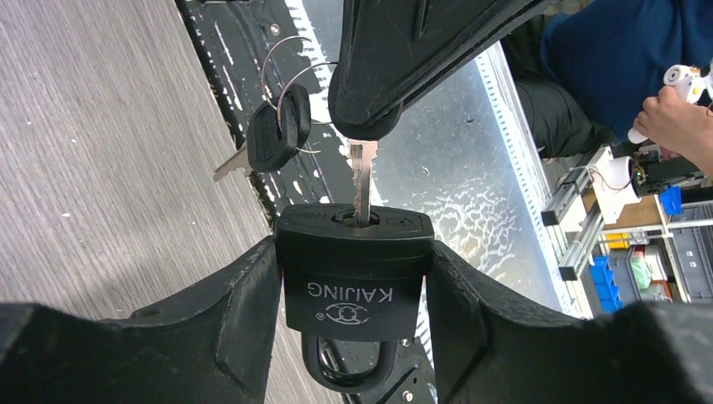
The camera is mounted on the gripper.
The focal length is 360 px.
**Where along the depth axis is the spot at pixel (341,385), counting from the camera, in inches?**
6 in

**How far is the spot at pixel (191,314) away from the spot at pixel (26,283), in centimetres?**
21 cm

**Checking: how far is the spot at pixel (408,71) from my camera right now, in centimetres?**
11 cm

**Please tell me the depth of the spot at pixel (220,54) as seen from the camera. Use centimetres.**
32 cm

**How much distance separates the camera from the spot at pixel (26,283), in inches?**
8 in

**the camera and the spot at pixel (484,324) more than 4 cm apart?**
yes

